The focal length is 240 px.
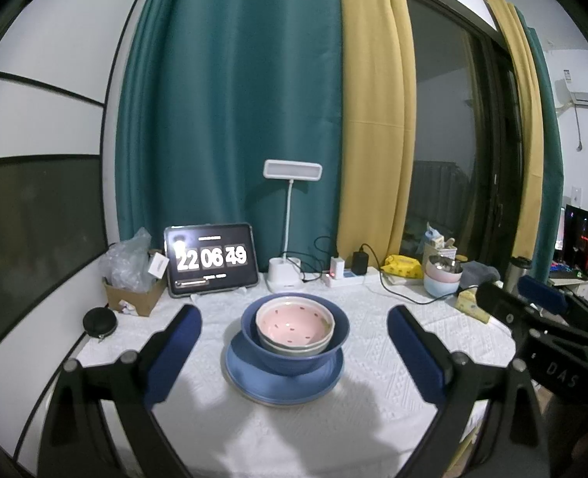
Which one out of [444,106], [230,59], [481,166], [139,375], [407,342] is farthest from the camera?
[444,106]

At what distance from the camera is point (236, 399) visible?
0.961 feet

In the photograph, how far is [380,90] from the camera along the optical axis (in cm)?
56.5

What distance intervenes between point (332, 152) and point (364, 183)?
0.440 feet

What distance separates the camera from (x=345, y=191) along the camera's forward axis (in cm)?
68.8

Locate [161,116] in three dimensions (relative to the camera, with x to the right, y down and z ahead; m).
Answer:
(-0.364, -0.339, 0.524)

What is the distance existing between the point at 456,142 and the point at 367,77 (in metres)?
1.144

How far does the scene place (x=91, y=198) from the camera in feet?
1.300

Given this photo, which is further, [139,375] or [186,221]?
[186,221]

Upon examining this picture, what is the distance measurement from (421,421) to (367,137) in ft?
2.243

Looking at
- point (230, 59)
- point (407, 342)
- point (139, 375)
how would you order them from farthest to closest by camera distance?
1. point (230, 59)
2. point (407, 342)
3. point (139, 375)

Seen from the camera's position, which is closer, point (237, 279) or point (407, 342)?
point (407, 342)

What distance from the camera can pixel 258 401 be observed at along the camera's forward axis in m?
0.284

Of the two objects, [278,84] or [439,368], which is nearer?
[439,368]

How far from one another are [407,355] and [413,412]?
1.028ft

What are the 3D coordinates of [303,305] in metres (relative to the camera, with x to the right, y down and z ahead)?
(0.017, 0.116, 0.406)

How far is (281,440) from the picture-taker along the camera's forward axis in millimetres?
231

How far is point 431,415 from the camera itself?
0.811 ft

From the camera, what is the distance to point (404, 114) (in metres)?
0.598

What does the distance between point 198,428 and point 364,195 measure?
69.0 cm

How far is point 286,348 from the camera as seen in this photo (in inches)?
12.05

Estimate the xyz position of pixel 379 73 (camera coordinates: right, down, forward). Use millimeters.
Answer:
(251, -486, 542)

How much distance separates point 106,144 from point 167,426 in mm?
621
